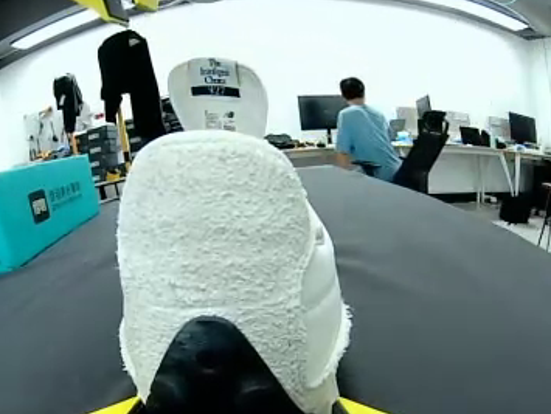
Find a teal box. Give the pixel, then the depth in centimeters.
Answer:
(3, 217), 36.9 centimeters

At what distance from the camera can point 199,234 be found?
0.264ft

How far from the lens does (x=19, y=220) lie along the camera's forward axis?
0.41 meters

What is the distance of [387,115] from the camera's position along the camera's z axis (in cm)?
336.7

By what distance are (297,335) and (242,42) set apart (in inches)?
136.25

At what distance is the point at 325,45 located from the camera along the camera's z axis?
314.9 cm

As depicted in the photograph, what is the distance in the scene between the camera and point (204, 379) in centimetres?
7.1

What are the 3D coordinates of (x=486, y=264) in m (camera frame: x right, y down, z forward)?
(0.199, 0.041, 0.259)

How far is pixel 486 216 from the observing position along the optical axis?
3.09 metres

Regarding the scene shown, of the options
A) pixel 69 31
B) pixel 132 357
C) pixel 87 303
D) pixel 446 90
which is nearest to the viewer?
pixel 132 357

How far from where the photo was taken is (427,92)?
3355 millimetres

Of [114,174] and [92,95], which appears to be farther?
[92,95]

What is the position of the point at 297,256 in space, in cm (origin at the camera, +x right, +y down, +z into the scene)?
(0.6, 1.3, 8.5)

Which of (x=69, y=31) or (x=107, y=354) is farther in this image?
(x=69, y=31)

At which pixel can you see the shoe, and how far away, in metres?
(230, 256), 0.080 metres

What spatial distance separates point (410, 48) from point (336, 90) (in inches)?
43.78

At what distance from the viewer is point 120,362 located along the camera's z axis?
16.7cm

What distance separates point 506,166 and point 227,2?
3.62 m

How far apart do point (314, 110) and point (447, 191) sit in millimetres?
1880
